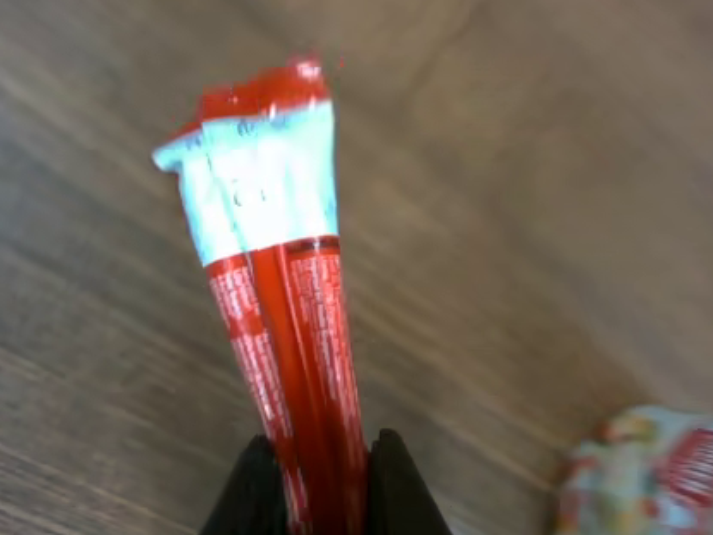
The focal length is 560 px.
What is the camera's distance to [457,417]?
146 mm

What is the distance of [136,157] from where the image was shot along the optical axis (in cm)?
11.6

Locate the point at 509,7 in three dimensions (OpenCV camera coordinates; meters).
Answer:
(0.044, -0.074, 0.160)

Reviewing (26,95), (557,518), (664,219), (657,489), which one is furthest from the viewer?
(664,219)

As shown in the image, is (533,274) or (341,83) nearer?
(341,83)

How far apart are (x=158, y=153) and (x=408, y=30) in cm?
7.3

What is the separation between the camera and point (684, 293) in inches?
7.30

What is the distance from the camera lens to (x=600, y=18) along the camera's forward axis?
17.5 centimetres

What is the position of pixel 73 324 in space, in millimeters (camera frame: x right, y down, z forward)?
(-57, 11, 109)

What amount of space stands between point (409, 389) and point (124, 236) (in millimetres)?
77

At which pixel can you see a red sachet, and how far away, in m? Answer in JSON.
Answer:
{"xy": [280, 301], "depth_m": 0.082}

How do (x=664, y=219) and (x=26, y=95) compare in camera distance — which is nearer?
(x=26, y=95)

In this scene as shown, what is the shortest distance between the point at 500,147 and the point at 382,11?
0.05 metres

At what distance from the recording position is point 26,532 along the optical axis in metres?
0.10

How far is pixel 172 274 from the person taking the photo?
4.65 inches

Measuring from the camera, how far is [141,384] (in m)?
0.11

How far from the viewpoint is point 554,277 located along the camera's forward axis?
0.532 ft
